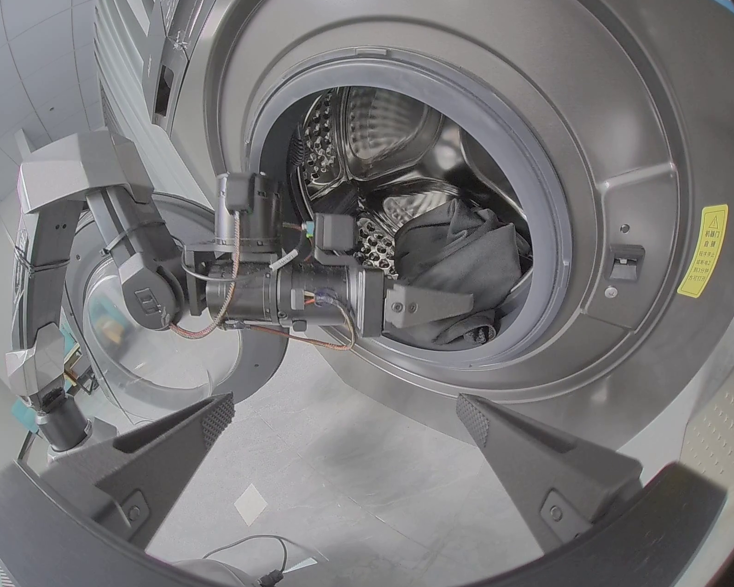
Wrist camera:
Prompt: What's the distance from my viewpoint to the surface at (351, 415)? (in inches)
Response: 23.6in

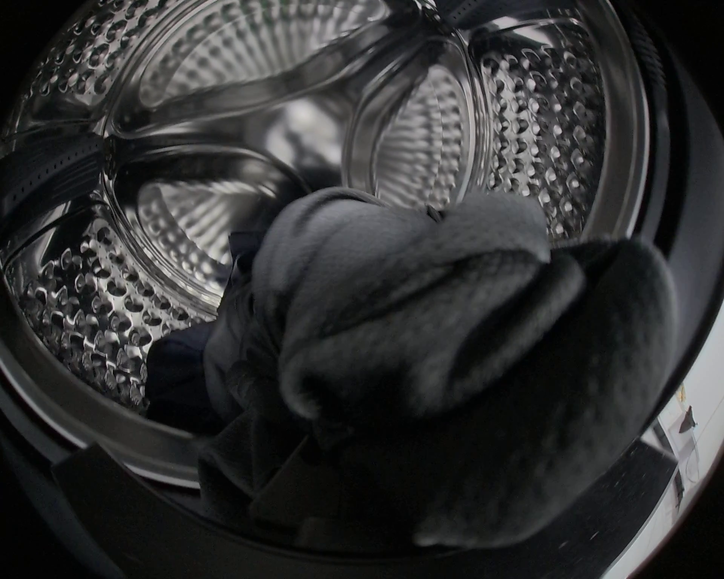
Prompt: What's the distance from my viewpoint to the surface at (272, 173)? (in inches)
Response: 6.6in

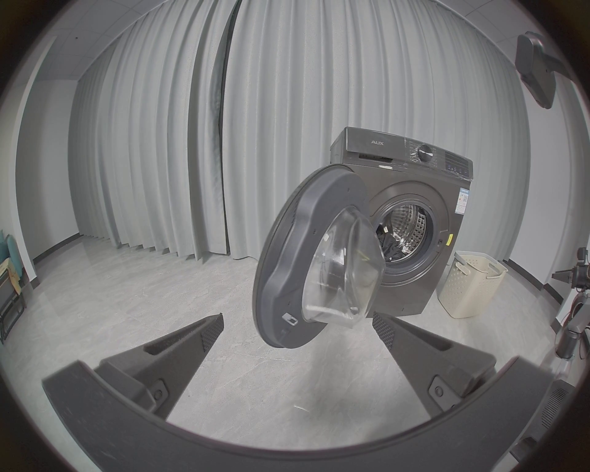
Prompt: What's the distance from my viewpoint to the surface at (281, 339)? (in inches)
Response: 9.8in

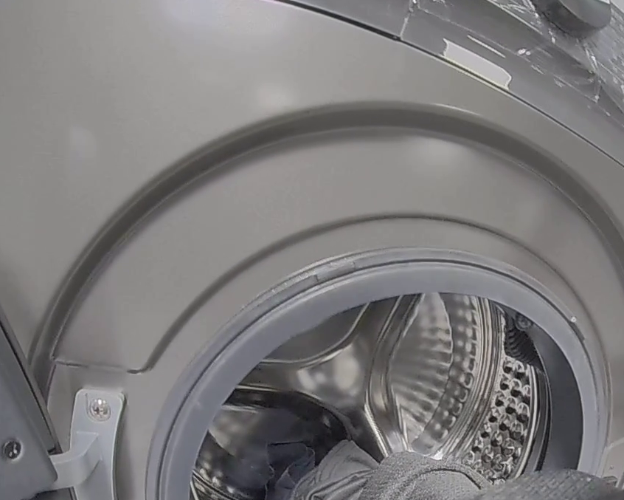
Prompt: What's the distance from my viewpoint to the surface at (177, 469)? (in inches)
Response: 6.9in

